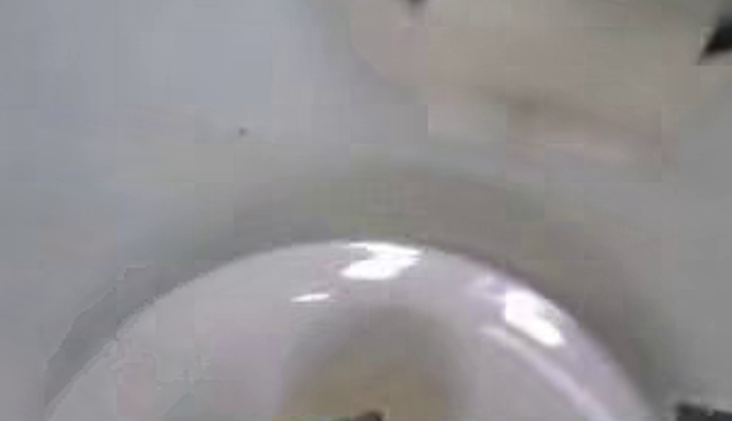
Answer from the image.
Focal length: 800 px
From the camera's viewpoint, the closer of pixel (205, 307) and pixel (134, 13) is pixel (205, 307).
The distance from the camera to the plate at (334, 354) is 38.8 cm.
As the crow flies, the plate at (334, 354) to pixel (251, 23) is 17.7 cm.
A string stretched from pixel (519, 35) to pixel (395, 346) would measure 20.1 cm.
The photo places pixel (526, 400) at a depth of 38.0 cm.
